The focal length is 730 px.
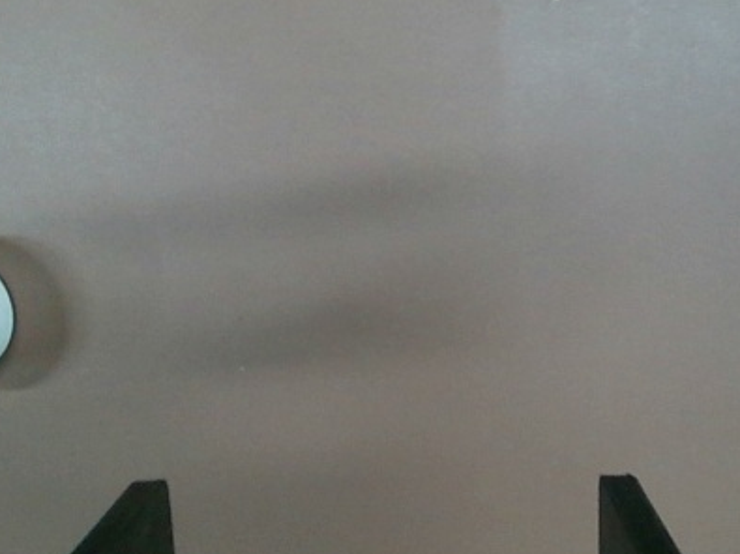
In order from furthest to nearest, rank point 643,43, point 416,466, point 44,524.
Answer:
point 44,524 > point 416,466 > point 643,43

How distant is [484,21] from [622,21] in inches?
3.51

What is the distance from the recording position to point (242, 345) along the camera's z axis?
54.8 cm

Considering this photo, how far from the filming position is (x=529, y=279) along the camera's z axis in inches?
19.39

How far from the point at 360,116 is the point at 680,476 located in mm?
336

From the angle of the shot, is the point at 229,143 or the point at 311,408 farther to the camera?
the point at 311,408

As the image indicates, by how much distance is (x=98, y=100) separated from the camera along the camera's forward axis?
1.726 ft

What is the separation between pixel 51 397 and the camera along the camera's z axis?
0.59 m

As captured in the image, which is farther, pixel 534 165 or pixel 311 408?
pixel 311 408

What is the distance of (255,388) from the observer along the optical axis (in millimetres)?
553

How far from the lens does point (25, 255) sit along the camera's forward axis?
0.57 m

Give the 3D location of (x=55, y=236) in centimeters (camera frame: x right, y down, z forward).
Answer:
(-23.3, -3.1, 55.8)

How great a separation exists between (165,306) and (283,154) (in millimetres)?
147

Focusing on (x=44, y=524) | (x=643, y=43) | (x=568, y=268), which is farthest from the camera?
(x=44, y=524)

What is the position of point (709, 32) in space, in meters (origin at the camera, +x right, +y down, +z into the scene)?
(0.215, -0.155, 0.432)

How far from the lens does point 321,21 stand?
481 mm

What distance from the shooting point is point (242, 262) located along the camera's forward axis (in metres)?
0.53

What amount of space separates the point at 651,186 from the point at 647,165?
1.4 cm

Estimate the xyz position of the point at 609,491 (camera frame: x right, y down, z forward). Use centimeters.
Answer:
(4.7, 4.2, 14.0)

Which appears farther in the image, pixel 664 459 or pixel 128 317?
pixel 128 317

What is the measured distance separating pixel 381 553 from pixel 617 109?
1.207ft

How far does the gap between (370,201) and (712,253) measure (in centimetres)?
23.3

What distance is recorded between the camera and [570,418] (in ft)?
1.67
